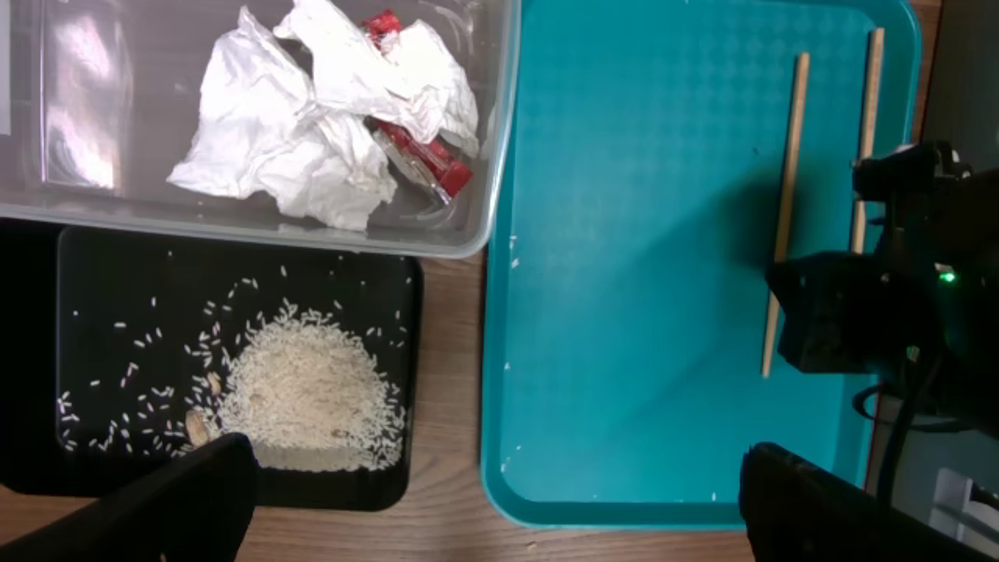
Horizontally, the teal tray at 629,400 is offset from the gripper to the right.
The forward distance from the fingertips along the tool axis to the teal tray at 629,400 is 24 cm.
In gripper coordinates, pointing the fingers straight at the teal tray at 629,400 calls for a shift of 10 cm to the right and 18 cm down.
